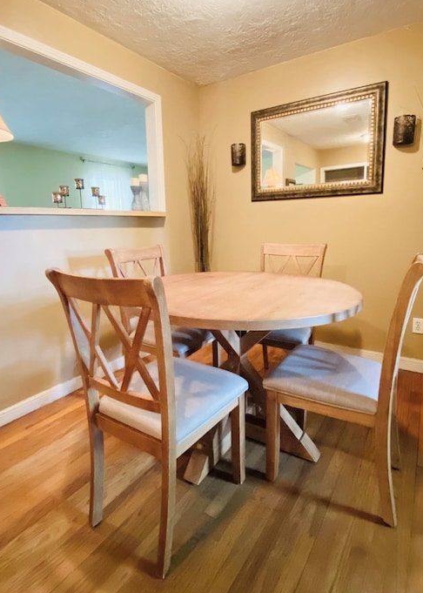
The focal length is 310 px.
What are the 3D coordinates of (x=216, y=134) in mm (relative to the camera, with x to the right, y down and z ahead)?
(42, -1501, 2740)

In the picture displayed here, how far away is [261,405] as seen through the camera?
161 cm

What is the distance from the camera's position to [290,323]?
107 cm

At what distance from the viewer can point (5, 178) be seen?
15.3 feet

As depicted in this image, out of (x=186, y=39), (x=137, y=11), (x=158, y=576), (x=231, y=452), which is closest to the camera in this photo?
(x=158, y=576)

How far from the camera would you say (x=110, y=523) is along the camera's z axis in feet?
4.01

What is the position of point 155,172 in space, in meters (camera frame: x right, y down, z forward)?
(-0.46, -1.02, 2.45)

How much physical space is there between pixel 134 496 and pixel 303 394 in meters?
0.78

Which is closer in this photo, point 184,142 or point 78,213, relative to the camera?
point 78,213

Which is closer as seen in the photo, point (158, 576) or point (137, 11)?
point (158, 576)

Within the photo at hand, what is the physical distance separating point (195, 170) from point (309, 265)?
1378 mm

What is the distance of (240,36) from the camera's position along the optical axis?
1.92m

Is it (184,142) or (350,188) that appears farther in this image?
(184,142)

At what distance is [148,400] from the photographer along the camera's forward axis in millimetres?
956

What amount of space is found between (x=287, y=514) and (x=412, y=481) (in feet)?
1.83

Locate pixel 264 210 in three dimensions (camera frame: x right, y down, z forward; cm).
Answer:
(45, -76, 266)

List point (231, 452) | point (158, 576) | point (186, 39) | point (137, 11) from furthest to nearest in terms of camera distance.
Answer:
point (186, 39) > point (137, 11) > point (231, 452) > point (158, 576)

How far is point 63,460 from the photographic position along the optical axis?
1529 mm

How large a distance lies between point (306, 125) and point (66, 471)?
8.62 ft

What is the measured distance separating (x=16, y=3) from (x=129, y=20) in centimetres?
61

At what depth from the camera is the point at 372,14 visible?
1750 mm

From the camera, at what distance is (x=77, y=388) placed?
2146 millimetres

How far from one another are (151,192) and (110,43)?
105 centimetres
